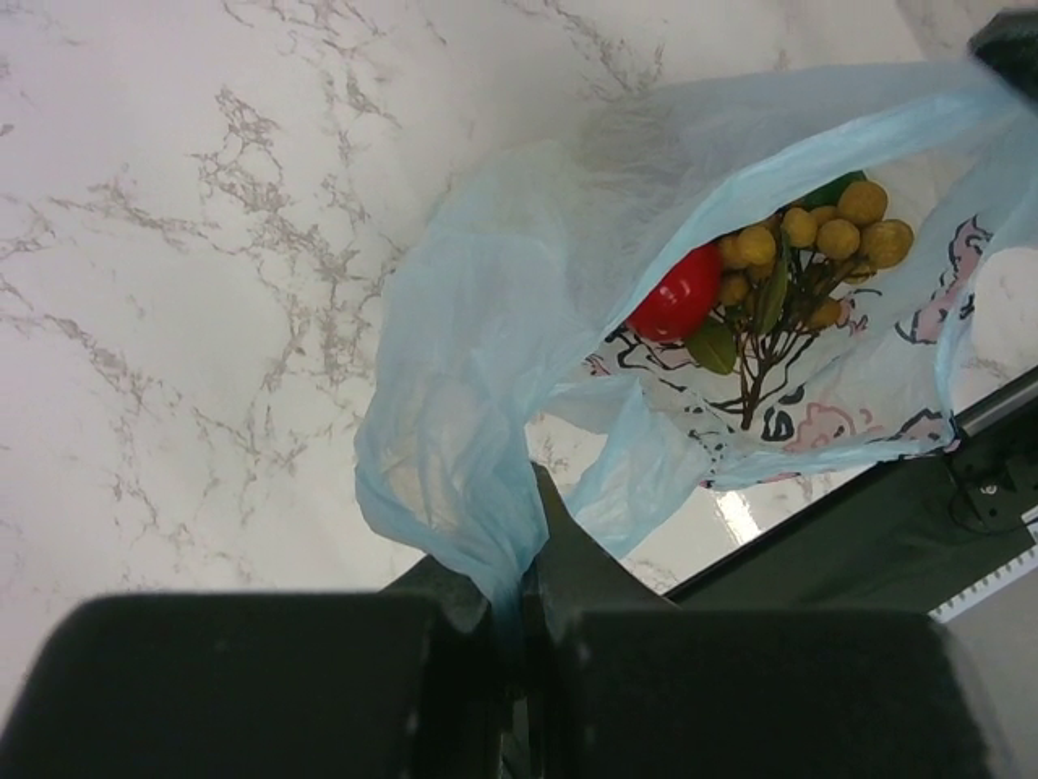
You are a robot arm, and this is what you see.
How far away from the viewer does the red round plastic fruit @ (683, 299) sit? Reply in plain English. The red round plastic fruit @ (683, 299) sits about 38.3 centimeters away.
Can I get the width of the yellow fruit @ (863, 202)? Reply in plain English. About 2.6 centimeters.
